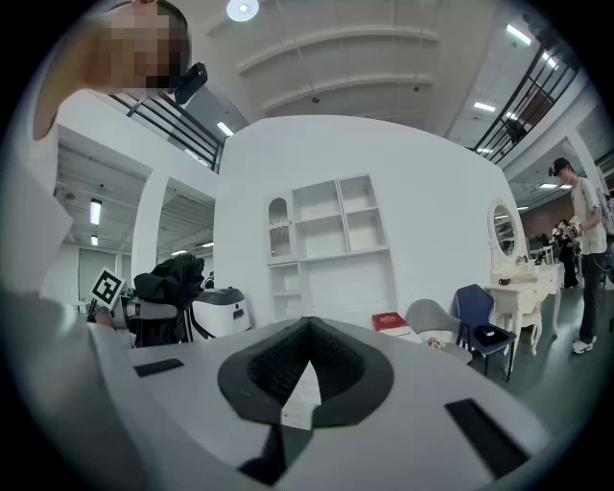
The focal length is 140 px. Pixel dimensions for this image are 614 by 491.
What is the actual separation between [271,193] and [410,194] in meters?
1.494

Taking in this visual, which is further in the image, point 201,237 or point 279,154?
point 201,237

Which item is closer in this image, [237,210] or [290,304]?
[290,304]

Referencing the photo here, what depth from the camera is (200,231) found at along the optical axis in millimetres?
3347

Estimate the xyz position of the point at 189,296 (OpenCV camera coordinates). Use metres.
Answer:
(-0.257, 0.110, 0.248)

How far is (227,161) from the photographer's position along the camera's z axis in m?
2.032

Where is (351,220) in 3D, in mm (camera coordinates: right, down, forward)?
(376, -228, 1253)

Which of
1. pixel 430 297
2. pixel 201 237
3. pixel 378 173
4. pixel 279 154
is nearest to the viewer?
pixel 430 297

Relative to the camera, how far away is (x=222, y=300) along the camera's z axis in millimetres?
1058

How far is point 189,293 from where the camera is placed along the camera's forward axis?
0.817 ft

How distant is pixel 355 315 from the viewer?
1117 millimetres

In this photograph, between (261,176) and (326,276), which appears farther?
(261,176)

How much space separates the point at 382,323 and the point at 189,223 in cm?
393.9

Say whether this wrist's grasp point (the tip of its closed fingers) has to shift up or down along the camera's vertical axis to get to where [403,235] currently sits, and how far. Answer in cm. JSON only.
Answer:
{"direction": "up", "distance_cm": 14.5}

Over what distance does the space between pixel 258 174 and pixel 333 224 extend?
1242 millimetres

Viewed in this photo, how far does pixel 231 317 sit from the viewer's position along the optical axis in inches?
42.40

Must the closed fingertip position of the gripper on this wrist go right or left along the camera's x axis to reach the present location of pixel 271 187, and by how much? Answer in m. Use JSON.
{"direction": "left", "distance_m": 0.455}

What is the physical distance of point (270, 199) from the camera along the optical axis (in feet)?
4.274

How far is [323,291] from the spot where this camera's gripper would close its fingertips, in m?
1.255

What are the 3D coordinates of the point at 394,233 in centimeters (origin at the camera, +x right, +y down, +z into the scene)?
(76.6, -10.9, 119.0)

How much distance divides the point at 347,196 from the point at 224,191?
1.752 m

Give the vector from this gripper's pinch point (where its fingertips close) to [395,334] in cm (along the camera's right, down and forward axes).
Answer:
(47.1, 42.5, 53.4)

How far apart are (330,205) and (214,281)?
1756mm

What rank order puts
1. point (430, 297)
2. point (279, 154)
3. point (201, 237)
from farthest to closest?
point (201, 237) → point (279, 154) → point (430, 297)

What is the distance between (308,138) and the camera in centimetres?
161.9

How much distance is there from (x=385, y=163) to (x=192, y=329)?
239.5 centimetres

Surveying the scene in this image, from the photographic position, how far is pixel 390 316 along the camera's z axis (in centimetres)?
81.1
